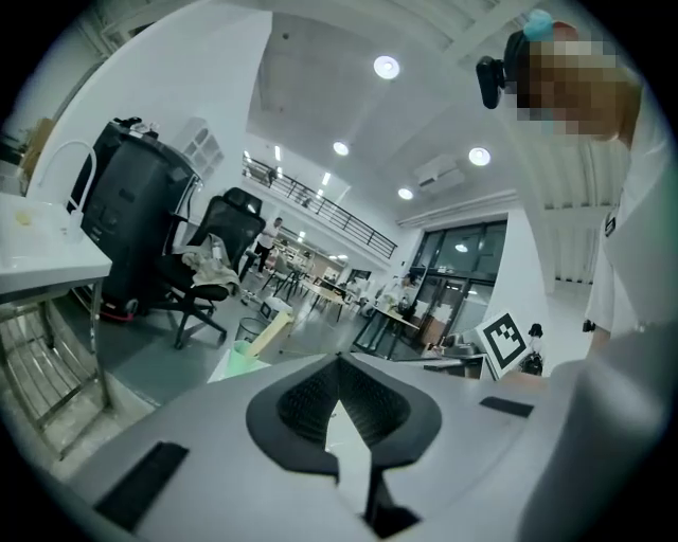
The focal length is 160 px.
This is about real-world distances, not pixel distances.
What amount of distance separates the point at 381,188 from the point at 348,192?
5.058 ft

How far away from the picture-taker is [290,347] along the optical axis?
157.3 centimetres

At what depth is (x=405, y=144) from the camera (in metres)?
4.07

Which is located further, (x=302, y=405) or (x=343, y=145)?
(x=343, y=145)

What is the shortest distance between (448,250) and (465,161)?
9.541 ft

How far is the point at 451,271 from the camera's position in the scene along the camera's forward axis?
429.0cm

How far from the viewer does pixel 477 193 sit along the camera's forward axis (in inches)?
149.92

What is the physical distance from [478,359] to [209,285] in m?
1.15

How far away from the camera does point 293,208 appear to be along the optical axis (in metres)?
5.39

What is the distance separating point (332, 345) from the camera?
7.045 ft

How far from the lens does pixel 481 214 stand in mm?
3662

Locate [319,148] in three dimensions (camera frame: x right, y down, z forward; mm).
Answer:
(-803, -4968, 5336)

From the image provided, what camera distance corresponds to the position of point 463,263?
413.2 centimetres

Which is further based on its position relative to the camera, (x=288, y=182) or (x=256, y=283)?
(x=288, y=182)

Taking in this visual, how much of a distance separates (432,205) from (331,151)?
4531 mm

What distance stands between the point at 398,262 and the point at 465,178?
154.46 inches

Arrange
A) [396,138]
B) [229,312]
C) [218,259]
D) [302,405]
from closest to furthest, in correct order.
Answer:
[302,405]
[218,259]
[229,312]
[396,138]

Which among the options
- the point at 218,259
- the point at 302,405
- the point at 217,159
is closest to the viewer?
the point at 302,405

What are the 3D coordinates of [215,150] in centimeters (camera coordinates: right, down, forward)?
(-207.8, -206.6, 186.3)

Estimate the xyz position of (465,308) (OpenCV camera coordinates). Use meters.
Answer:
(3.349, 0.929, 3.551)

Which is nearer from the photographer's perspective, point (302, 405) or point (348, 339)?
point (302, 405)

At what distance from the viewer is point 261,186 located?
193.52 inches

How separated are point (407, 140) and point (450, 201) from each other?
8.552 feet
